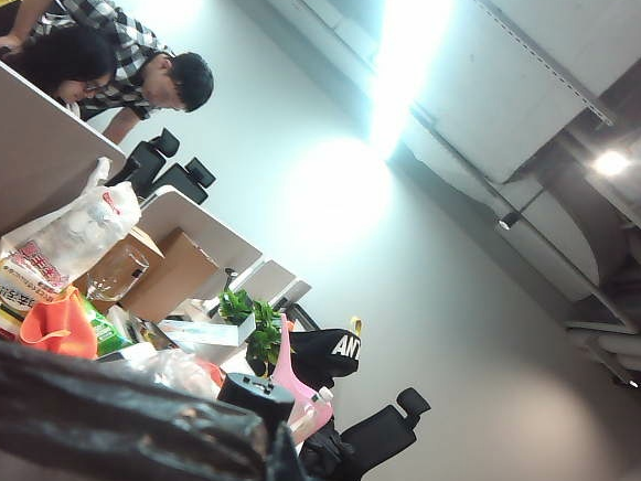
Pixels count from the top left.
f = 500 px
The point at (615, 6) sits 224 cm from the camera.
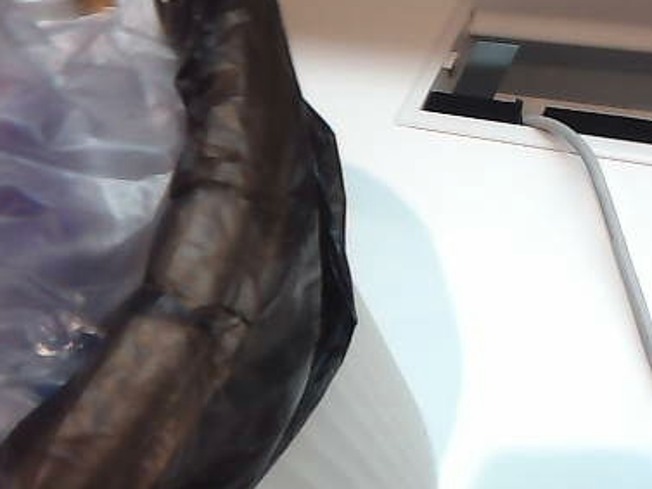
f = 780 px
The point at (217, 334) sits 14 cm from the camera.
